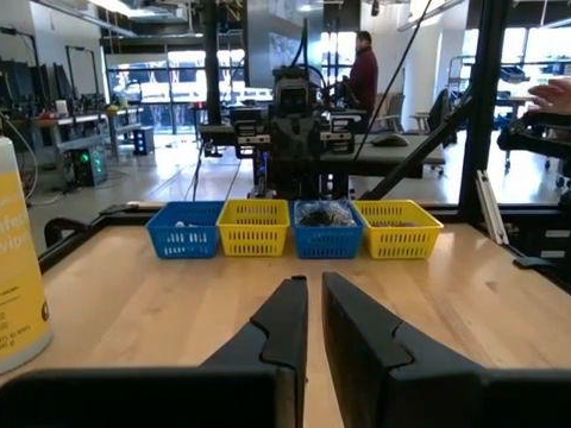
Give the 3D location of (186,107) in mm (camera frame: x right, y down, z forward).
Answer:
(-1264, -1350, 4866)

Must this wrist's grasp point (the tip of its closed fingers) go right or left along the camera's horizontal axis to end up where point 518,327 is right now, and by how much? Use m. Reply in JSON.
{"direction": "right", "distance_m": 0.245}

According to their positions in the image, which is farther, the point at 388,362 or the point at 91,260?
the point at 91,260

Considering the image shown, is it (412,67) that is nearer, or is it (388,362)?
(388,362)

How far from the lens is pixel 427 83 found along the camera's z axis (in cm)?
460.9

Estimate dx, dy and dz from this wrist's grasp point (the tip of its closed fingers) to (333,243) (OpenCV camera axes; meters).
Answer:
(0.065, 0.024, 0.474)

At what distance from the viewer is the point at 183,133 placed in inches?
194.74

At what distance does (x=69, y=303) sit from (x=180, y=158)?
5276 millimetres

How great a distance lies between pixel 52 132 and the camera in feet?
13.96

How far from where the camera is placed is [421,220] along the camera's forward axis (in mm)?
648

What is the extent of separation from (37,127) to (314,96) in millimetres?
4718

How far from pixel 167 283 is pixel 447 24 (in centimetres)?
495.5

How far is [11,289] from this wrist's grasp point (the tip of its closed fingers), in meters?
0.35

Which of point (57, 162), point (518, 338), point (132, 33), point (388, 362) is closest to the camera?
point (388, 362)

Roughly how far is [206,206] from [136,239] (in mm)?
140

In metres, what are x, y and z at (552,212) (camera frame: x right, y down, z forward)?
(0.513, -0.003, 0.748)

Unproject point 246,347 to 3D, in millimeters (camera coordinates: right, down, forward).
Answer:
(-7, 23, 64)

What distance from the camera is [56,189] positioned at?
4428 millimetres

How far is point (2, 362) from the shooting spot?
0.35 m

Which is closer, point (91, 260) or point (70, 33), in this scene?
point (91, 260)

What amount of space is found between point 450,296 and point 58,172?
15.866 feet

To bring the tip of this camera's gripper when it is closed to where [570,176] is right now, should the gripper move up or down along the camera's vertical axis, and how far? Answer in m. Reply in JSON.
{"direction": "up", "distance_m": 0.092}

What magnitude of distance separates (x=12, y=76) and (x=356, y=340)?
17.111ft

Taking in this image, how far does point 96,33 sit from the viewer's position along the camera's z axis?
196.08 inches

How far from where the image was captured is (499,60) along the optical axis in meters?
0.66

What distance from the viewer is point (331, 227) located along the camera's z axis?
0.57 m

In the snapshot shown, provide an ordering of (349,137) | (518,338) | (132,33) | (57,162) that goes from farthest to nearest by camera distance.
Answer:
(132,33) > (57,162) > (349,137) > (518,338)
